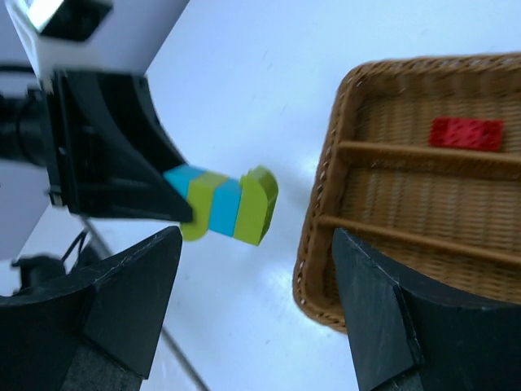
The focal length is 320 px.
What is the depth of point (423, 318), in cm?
6.1
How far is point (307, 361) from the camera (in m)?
0.379
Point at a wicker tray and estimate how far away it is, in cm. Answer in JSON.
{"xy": [438, 209], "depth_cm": 34.3}
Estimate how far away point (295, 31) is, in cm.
50.8
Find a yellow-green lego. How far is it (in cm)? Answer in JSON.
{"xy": [259, 186], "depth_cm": 21.1}
